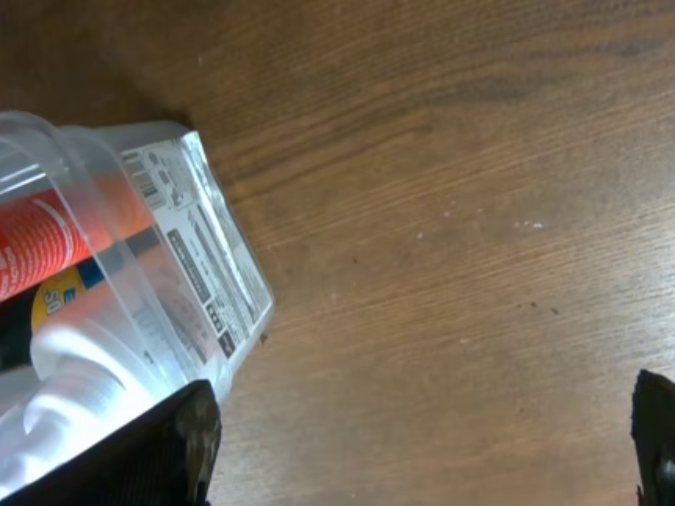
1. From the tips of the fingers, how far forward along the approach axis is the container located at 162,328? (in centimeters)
The approach-axis offset between the TCP and the container located at 162,328 is 7.1 centimeters.
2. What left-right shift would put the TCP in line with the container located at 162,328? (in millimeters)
The sideways correction needed to align the end effector with the container located at 162,328 is 84 millimeters to the left.
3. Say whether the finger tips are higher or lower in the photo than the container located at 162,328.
In the photo, the finger tips appear lower than the container located at 162,328.
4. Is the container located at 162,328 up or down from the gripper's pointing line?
For pointing at the container located at 162,328, the required vertical shift in the gripper's frame is down.
